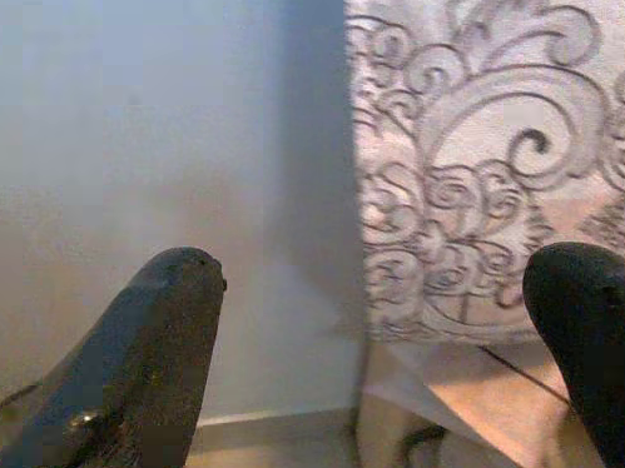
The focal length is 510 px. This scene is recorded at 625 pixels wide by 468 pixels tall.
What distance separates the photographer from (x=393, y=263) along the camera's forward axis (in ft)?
0.828

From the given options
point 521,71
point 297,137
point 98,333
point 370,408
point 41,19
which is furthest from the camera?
point 370,408

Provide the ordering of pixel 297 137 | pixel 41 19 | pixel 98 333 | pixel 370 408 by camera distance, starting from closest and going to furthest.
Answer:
1. pixel 98 333
2. pixel 41 19
3. pixel 297 137
4. pixel 370 408

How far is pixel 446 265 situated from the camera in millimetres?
250

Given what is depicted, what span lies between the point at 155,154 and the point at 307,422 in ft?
1.778

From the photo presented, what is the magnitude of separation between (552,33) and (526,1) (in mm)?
17

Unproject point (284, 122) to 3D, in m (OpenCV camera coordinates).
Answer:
(-0.024, -0.098, 0.446)

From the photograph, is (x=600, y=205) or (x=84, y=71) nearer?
(x=600, y=205)

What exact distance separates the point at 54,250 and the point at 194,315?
504 millimetres

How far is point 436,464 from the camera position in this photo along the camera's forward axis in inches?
20.76

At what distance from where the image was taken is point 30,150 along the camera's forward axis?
45.4cm

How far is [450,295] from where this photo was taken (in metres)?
0.261

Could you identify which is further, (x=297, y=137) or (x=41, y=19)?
(x=297, y=137)

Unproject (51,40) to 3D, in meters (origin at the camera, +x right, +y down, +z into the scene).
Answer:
(-0.194, -0.145, 0.390)

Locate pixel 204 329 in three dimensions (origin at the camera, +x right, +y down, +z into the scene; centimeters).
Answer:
(-2.0, 1.8, 9.4)

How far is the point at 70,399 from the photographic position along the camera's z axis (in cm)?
6.0

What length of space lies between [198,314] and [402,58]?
0.529ft

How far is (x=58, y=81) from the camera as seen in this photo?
0.413 meters

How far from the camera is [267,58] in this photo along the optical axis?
407mm

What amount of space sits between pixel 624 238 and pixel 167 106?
0.354 metres

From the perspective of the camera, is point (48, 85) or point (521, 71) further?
point (48, 85)

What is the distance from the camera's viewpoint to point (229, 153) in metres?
0.465

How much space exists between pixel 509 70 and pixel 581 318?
0.513 feet
